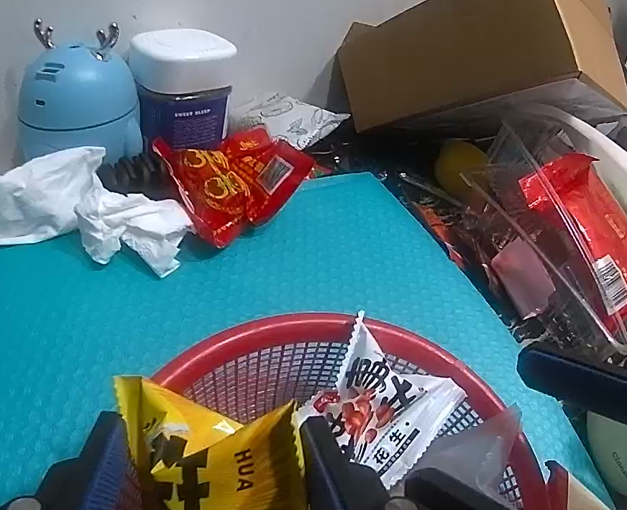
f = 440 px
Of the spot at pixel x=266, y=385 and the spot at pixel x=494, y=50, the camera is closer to the spot at pixel x=266, y=385.
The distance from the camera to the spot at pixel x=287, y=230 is 11.7 inches.
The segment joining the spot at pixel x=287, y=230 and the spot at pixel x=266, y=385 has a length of 5.4 inches.
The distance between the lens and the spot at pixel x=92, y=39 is 10.4 inches.
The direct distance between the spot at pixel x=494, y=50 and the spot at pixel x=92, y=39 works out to 11.5 inches.
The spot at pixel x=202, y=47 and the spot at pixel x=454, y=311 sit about 9.6 inches from each other.
